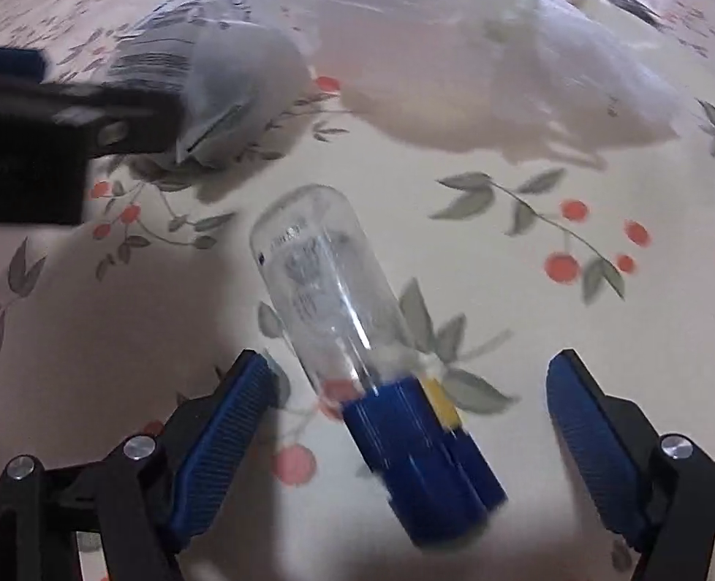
Point to the blue cap.
Answer: (420, 461)
Find a printed bag. Give the pixel, then the depth in m.
Answer: (221, 79), 0.14 meters
